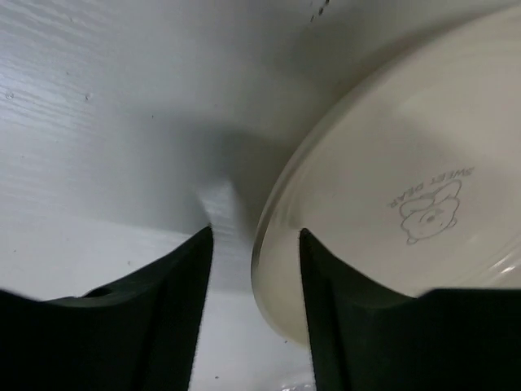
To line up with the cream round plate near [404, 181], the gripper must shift right.
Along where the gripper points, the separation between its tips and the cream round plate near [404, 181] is 1.9 centimeters.
